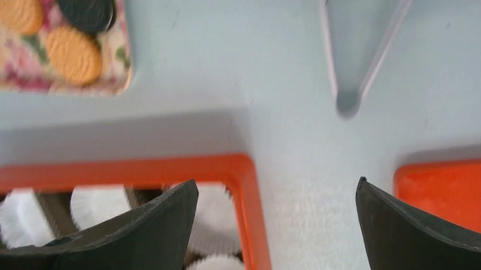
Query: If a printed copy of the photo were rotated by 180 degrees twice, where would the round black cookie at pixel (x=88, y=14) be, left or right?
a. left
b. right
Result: a
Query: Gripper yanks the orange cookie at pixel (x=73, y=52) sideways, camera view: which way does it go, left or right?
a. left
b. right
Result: b
